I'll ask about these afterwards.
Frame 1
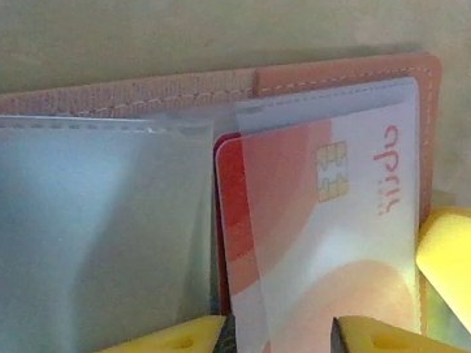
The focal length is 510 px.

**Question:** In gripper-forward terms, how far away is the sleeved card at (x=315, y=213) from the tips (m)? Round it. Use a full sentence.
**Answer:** In the pointing direction, the distance still to close between the jaws and the sleeved card at (x=315, y=213) is 0.02 m.

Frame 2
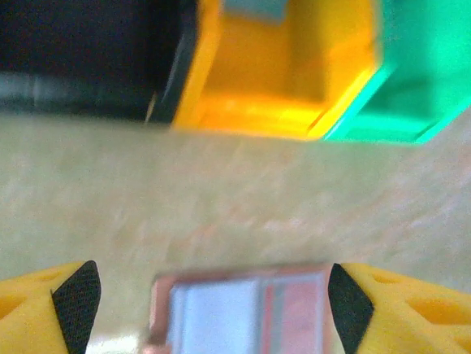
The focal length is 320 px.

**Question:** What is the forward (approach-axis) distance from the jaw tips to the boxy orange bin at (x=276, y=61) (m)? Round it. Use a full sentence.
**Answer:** In the pointing direction, the distance still to close between the jaws and the boxy orange bin at (x=276, y=61) is 0.20 m.

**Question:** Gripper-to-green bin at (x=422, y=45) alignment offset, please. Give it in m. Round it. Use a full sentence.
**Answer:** To aim the arm at the green bin at (x=422, y=45), jog it 0.19 m to the right and 0.02 m up.

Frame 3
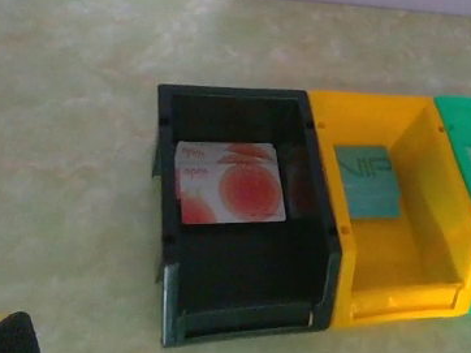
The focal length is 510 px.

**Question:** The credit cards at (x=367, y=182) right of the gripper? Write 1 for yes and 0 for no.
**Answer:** 1

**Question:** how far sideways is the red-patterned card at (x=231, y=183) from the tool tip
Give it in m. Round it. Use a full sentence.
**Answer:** Laterally, the red-patterned card at (x=231, y=183) lies away from the gripper tips by 0.05 m to the left.

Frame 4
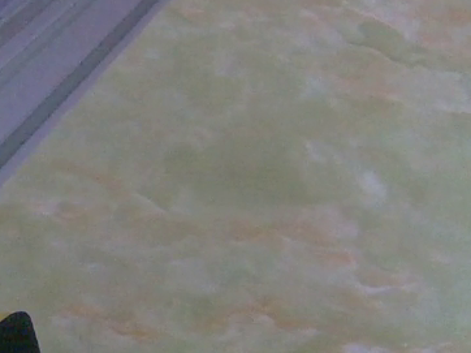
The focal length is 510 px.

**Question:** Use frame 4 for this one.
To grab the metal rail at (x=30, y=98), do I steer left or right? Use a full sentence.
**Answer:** The side of the gripper that the metal rail at (x=30, y=98) is on is the left.

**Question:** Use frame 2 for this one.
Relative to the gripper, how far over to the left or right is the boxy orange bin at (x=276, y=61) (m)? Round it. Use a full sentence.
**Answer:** The left/right displacement of the boxy orange bin at (x=276, y=61) relative to the tool tip is 0.05 m to the right.

